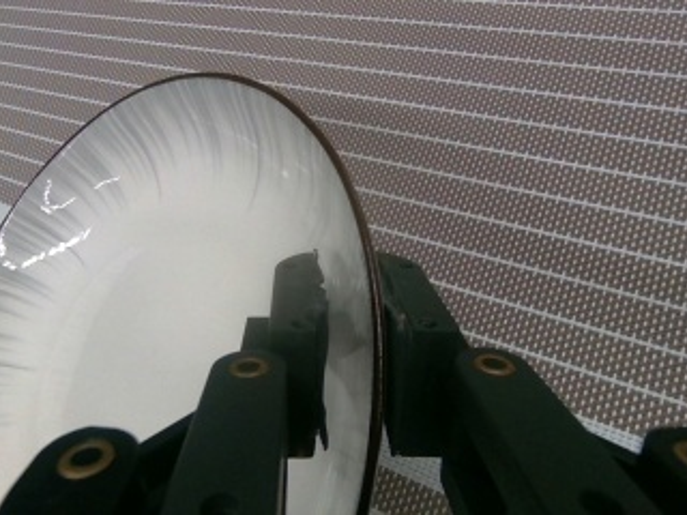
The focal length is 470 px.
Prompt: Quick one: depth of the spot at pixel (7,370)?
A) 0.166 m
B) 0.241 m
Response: A) 0.166 m

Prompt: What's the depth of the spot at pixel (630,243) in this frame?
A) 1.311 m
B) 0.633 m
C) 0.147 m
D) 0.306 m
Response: C) 0.147 m

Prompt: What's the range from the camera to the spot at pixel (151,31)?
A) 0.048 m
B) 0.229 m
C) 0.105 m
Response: B) 0.229 m

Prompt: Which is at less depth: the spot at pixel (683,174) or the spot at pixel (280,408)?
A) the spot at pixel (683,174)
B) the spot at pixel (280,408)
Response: B) the spot at pixel (280,408)

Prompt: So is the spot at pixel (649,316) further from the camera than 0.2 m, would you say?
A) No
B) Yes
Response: A) No

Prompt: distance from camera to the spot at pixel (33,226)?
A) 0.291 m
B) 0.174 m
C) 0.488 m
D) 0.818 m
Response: B) 0.174 m

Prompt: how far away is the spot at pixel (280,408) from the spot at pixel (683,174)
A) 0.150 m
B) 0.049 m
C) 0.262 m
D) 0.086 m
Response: A) 0.150 m

